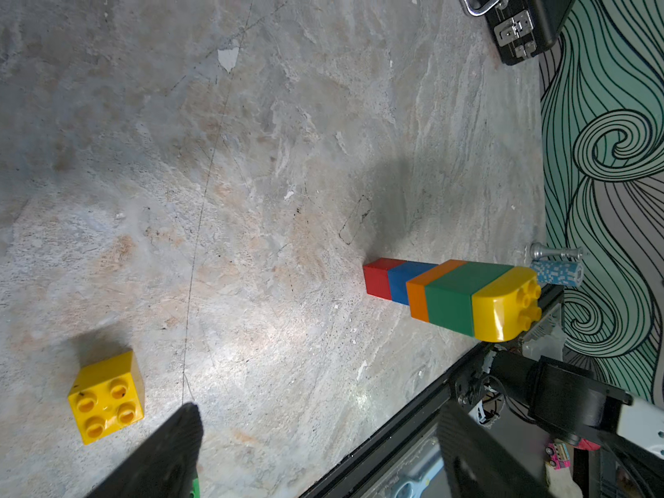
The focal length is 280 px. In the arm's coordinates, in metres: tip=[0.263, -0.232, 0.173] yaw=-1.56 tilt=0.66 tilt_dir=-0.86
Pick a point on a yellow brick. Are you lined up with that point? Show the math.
Yellow brick: at (106, 393)
Spot straight below the gripper: (218, 306)
Gap right in the image ≈ -0.074 m
Gap up in the image ≈ -0.032 m
Image right, in the arm's axes = (cos(yaw), sin(yaw)) = (cos(-1.56), sin(-1.56)) = (0.011, -1.000)
Image up, in the arm's axes = (-sin(yaw), cos(yaw)) = (1.000, 0.011)
Move = gap right × image right + gap up × image up = -0.074 × (0.011, -1.000) + (-0.032) × (1.000, 0.011) = (-0.033, 0.074) m
Target = tip + move = (0.263, -0.232) + (-0.033, 0.074) = (0.230, -0.158) m
Distance to move = √((-0.033)² + 0.074²) = 0.081 m
Lined up (within 0.02 m)? 0.081 ≥ 0.02, so no
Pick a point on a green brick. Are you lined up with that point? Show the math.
Green brick: at (450, 293)
Spot straight below the gripper: (218, 306)
Gap right in the image ≈ 0.143 m
Gap up in the image ≈ 0.015 m
Image right, in the arm's axes = (cos(yaw), sin(yaw)) = (cos(-1.56), sin(-1.56)) = (0.011, -1.000)
Image up, in the arm's axes = (-sin(yaw), cos(yaw)) = (1.000, 0.011)
Move = gap right × image right + gap up × image up = 0.143 × (0.011, -1.000) + 0.015 × (1.000, 0.011) = (0.017, -0.143) m
Target = tip + move = (0.263, -0.232) + (0.017, -0.143) = (0.280, -0.375) m
Distance to move = √(0.017² + (-0.143)²) = 0.144 m
Lined up (within 0.02 m)? 0.144 ≥ 0.02, so no
